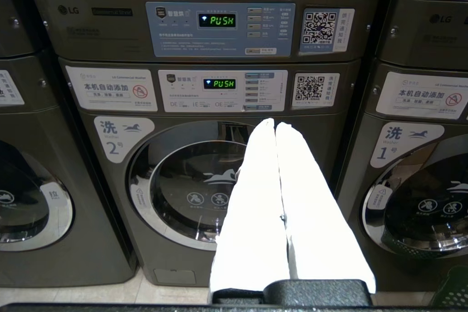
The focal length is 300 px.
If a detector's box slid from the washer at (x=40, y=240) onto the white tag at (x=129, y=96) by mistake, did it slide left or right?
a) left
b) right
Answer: b
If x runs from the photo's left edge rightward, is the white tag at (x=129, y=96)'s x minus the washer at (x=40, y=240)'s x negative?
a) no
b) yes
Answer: a
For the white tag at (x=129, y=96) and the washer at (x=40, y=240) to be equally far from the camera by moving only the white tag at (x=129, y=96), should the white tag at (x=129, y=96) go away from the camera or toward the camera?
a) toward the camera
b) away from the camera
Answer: b
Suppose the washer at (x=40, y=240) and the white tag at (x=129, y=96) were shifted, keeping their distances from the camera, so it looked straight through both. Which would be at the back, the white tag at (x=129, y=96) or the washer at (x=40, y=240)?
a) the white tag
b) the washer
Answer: b
